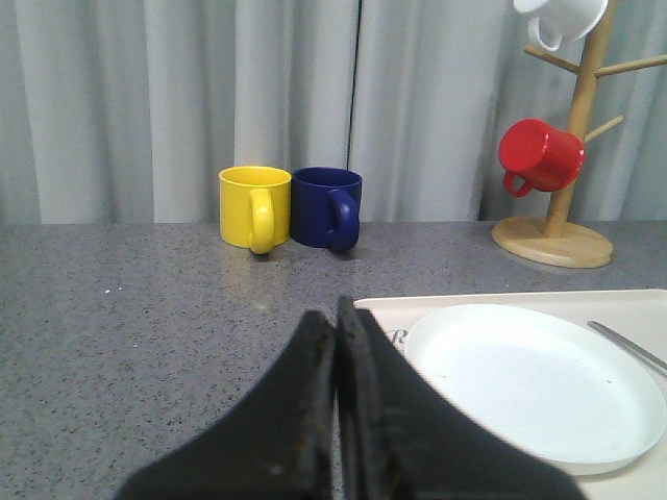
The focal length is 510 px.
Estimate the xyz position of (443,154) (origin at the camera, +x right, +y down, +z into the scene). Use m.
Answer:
(0.150, -0.099, 0.705)

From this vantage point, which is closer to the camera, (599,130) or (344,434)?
(344,434)

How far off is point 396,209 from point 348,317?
2.081 ft

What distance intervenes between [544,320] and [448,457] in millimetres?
439

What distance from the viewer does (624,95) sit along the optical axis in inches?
28.31

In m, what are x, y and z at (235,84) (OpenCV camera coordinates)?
(-0.123, -0.176, 0.635)

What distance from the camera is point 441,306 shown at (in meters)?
0.505

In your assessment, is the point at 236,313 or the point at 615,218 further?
the point at 615,218

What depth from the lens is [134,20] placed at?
606 mm

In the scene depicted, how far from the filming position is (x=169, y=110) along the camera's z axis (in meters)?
0.623

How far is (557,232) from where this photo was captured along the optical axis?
26.35 inches

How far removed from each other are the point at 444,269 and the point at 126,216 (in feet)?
1.403

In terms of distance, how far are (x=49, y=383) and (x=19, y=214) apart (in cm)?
38.1

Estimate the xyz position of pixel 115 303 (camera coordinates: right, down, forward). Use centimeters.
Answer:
(-20.7, 7.2, 48.5)

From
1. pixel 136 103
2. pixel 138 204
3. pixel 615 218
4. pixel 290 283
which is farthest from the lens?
pixel 615 218

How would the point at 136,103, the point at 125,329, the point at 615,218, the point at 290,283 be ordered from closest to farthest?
the point at 125,329 < the point at 290,283 < the point at 136,103 < the point at 615,218

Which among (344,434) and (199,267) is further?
(199,267)

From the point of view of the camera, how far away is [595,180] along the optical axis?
0.771m

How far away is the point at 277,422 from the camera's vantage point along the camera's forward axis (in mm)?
72

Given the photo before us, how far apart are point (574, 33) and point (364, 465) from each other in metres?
0.577

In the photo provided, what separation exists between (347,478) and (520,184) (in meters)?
0.682

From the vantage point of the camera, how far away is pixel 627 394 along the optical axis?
0.391 m

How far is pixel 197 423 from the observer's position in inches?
13.55
